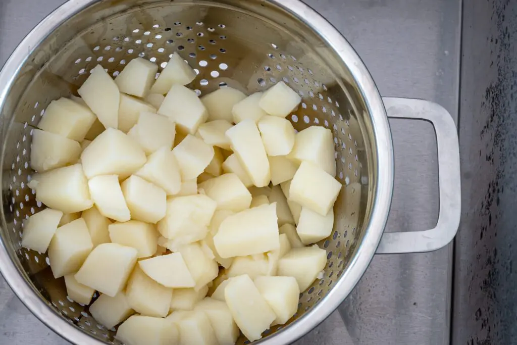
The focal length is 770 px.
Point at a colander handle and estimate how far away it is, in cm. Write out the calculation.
Position in the image: (443, 178)
Endpoints: (429, 251), (430, 102)
Size in the image = sqrt((430 - 429)**2 + (251 - 102)**2) = 149 px
Physical size ~ 8.7 cm
Depth = focal length * physical size / size in the image = 770 * 8.7 / 149 = 45.0 cm
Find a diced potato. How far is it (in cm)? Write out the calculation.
Position in the image: (248, 233)
Endpoints: (215, 247), (276, 219)
Size in the image = sqrt((276 - 215)**2 + (247 - 219)**2) = 67 px
Physical size ~ 4.2 cm
Depth = focal length * physical size / size in the image = 770 * 4.2 / 67 = 48.3 cm
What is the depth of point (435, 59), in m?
0.581
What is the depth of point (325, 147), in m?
0.487
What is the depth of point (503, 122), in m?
0.524
